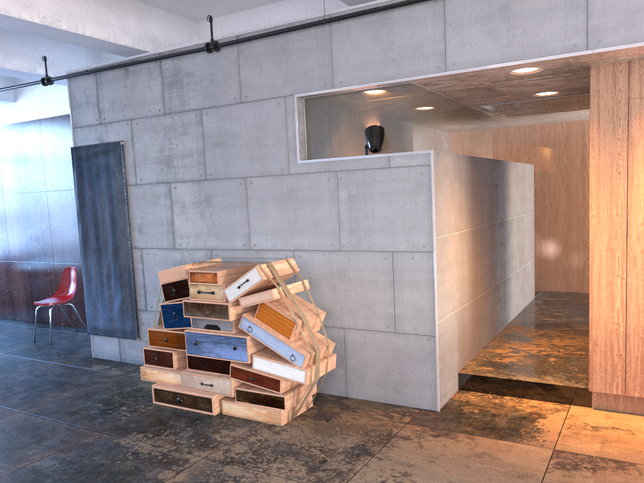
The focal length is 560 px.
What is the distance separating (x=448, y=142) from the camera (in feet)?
17.6

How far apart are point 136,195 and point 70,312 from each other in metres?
3.46

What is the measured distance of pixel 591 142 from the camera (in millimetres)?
4290

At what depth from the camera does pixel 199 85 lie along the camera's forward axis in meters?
5.47

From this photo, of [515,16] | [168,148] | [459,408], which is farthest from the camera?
[168,148]

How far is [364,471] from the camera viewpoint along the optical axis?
145 inches

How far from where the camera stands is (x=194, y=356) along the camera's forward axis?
4953 millimetres

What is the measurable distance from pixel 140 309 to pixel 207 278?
199cm

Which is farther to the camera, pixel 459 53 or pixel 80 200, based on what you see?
pixel 80 200

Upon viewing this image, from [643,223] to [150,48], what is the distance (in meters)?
5.17

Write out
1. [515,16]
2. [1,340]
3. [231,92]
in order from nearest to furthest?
[515,16], [231,92], [1,340]

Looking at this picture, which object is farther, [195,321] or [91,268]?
[91,268]

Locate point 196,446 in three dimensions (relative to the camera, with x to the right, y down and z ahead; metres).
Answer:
(-1.12, 1.44, 4.17)

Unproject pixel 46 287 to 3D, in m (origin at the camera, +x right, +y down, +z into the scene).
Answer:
(-4.69, 0.52, 8.72)

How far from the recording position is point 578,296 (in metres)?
8.31

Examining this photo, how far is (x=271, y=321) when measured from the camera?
4.50m

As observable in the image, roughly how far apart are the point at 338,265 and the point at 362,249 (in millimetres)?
286

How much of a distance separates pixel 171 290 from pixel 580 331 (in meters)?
4.46

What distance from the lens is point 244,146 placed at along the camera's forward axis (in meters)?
5.28

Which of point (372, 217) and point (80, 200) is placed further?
point (80, 200)

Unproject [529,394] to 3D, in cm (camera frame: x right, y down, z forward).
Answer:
(158, 121, 479)

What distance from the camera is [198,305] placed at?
4.74 m

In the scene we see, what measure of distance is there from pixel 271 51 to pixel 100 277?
11.0 feet
